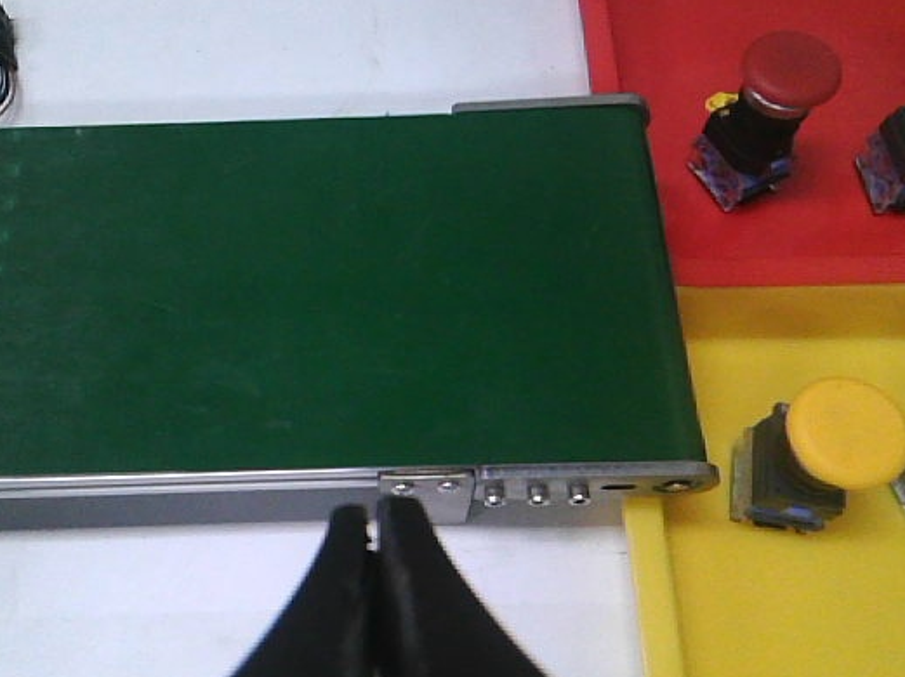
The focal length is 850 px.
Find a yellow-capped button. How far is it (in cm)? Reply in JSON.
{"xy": [850, 434], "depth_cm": 27.7}
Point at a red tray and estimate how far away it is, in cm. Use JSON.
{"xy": [673, 9], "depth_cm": 46.0}
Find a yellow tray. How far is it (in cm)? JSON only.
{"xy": [787, 641], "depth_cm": 32.1}
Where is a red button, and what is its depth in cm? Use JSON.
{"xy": [791, 68], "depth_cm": 34.1}
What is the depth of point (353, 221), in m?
0.329
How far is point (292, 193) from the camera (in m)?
0.336
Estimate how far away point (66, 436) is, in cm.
29.7
